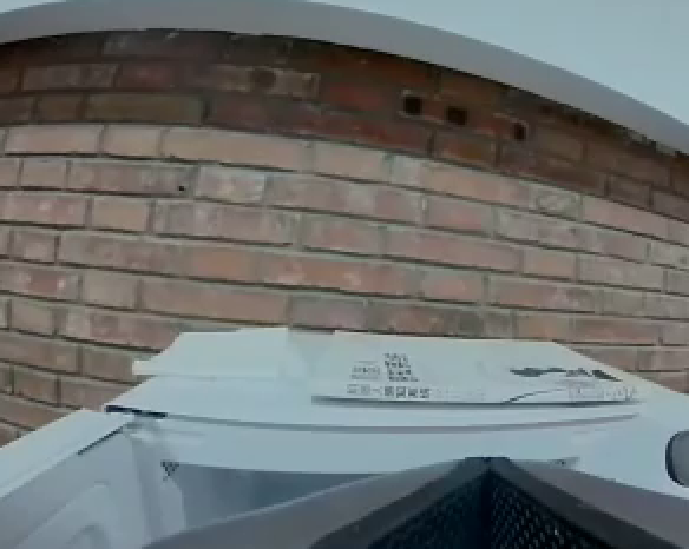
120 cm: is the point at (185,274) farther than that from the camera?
No
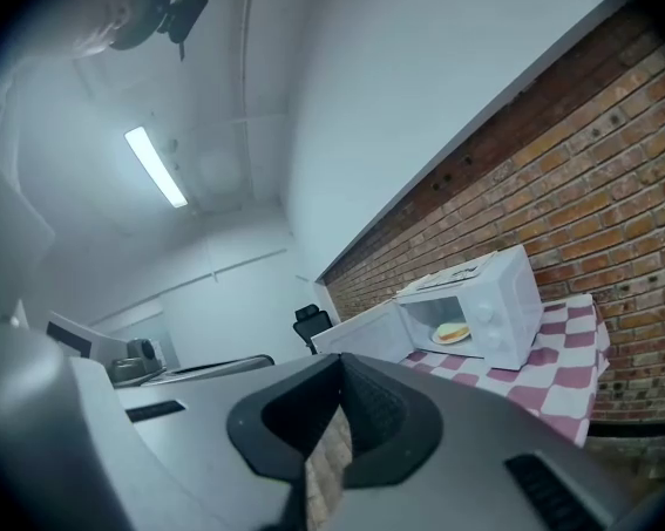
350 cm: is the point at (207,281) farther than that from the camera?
No
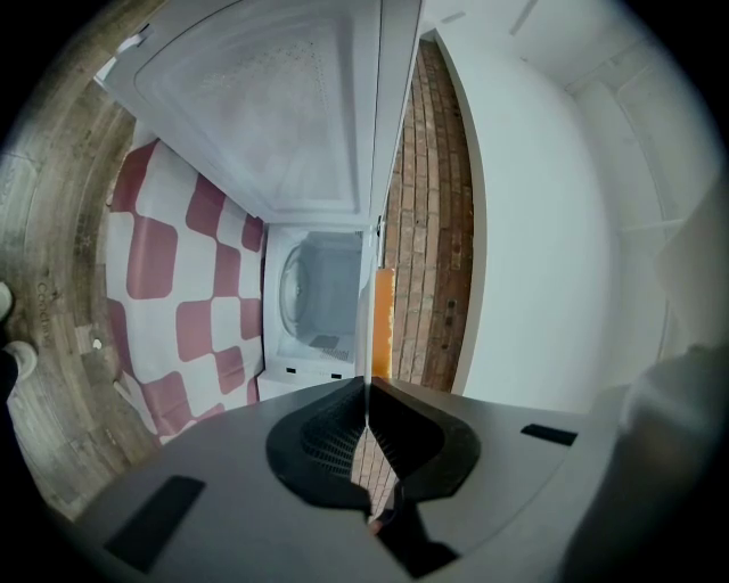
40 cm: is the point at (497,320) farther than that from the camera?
Yes
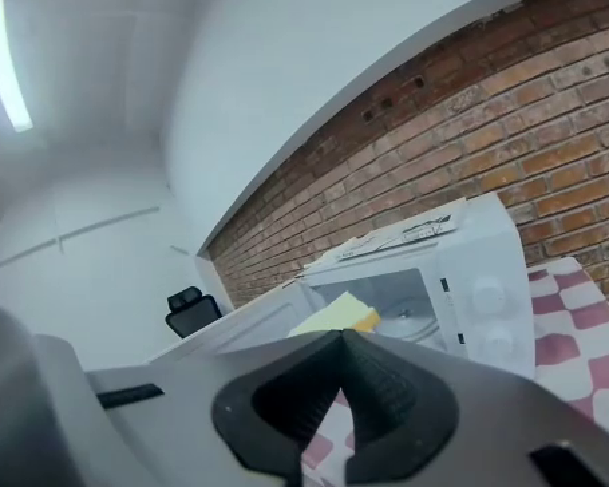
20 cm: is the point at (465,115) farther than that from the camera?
Yes
